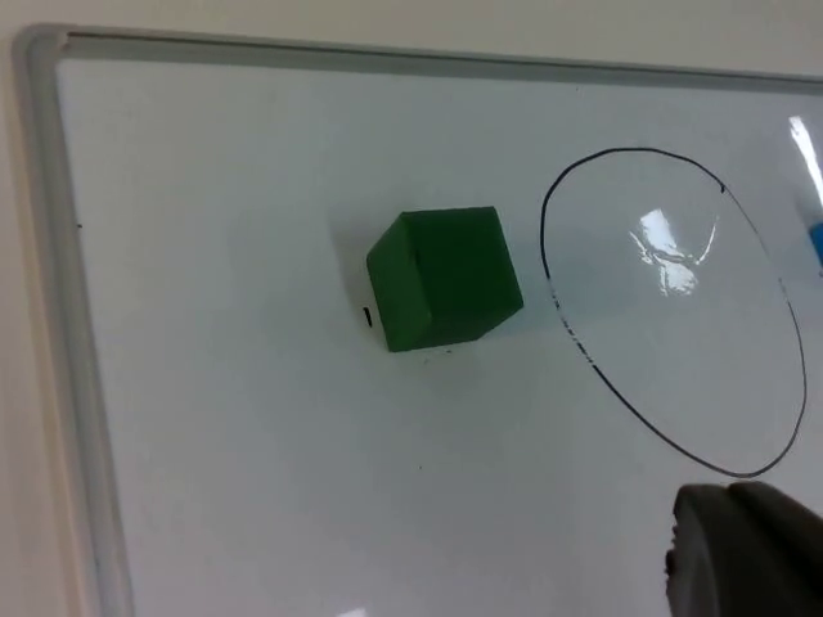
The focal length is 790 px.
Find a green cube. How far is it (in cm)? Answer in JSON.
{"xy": [441, 273], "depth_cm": 34.2}
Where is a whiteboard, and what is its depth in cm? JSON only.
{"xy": [306, 469], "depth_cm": 34.3}
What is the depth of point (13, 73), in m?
0.35
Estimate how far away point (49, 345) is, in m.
0.32
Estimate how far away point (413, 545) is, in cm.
35.1
